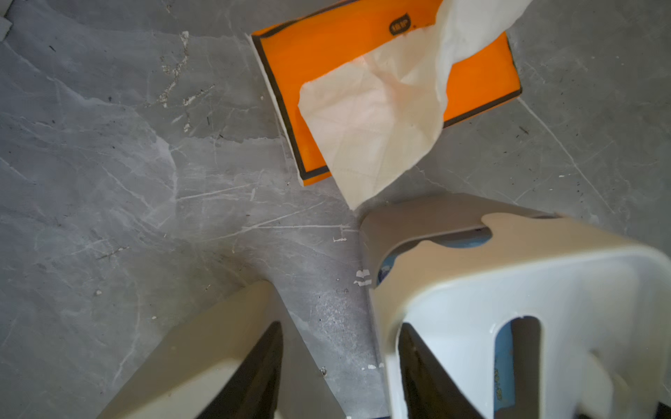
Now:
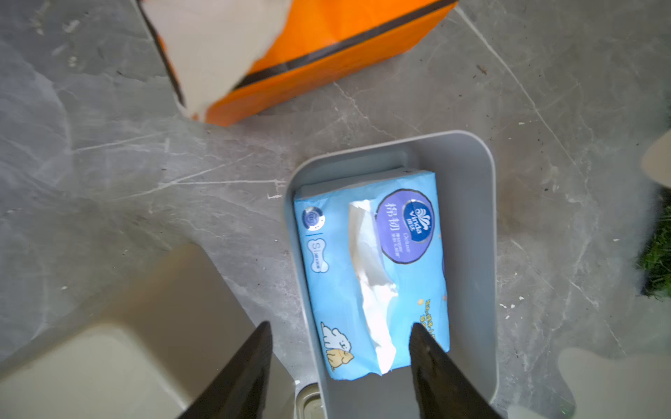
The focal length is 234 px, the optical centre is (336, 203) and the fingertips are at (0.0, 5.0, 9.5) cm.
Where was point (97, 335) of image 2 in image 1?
[224, 368]
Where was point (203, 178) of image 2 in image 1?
[280, 223]
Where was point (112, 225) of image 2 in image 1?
[200, 263]
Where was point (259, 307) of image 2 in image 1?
[319, 342]
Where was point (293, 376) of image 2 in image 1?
[345, 412]
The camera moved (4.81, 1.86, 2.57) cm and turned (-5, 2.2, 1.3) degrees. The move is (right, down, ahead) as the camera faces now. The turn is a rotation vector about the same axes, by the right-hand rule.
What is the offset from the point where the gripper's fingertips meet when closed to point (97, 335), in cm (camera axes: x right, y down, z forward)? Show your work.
Match in image 1: (224, 368)
Lens distortion: small
Corrected for the turn = (224, 368) rotated by (5, -2.2, -1.3) degrees = (223, 344)
Parallax in x = 223 − 97 = 126 px
Pixels from centre = 223 − 336 = -113 px
Depth = (focal length × move right − pixels from centre × move ahead) ÷ parallax = (234 × 4.81 − (-113) × 2.57) ÷ 126 = (1125.54 − (-290.41)) ÷ 126 = 1415.95 ÷ 126 = 11.2 cm
Right of the camera ≈ -11.5 cm
Down from the camera ≈ 5.9 cm
Offset = (right, down, depth) − fingertips = (-11.5, 5.9, 11.2) − (0.0, 5.0, 9.5) = (-11.5, 0.9, 1.7) cm
Between the fingers? no
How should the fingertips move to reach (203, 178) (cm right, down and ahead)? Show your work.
Match in image 1: (280, 223)
Lens distortion: small
Corrected for the turn = (280, 223) rotated by (5, -2.2, -1.3) degrees = (271, 204)
Parallax in x = 271 − 203 = 68 px
Pixels from centre = 271 − 336 = -65 px
Depth = (focal length × move right − pixels from centre × move ahead) ÷ parallax = (234 × 4.81 − (-65) × 2.57) ÷ 68 = (1125.54 − (-167.05)) ÷ 68 = 1292.59 ÷ 68 = 19.0 cm
Right of the camera = (x − centre x) × depth ÷ focal length = (203 − 336) × 19.0 ÷ 234 = -10.8 cm
Down from the camera = (y − centre y) × depth ÷ focal length = (178 − 203) × 19.0 ÷ 234 = -2.0 cm
Offset = (right, down, depth) − fingertips = (-10.8, -2.0, 19.0) − (0.0, 5.0, 9.5) = (-10.8, -7.0, 9.5) cm
Between the fingers? no
